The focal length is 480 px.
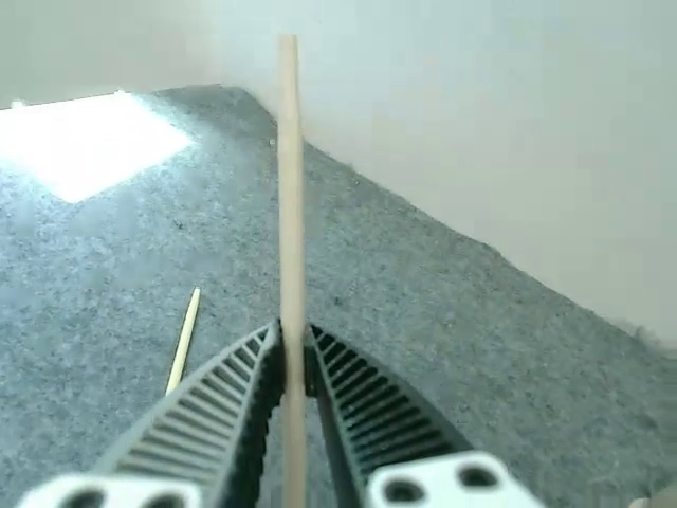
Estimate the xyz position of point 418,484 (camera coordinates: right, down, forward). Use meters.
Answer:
(0.013, 0.035, 0.072)

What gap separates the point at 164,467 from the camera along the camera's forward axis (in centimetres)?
8.0

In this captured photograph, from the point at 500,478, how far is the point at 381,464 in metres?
0.020

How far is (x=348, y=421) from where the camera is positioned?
9.4 centimetres

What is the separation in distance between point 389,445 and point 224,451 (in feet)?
0.095

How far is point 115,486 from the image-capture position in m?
0.071

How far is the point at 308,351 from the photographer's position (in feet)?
0.410

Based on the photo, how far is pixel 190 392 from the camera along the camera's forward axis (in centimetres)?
9.8

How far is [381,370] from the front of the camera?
10.7cm

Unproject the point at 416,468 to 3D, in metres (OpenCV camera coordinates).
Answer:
(0.013, 0.034, 0.075)

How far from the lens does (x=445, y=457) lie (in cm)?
8.1

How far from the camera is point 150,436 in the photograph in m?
0.087

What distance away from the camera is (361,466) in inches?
3.23

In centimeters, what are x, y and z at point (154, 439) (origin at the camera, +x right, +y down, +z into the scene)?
(-3.1, 3.4, 8.6)

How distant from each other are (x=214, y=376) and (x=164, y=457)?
2.3 centimetres
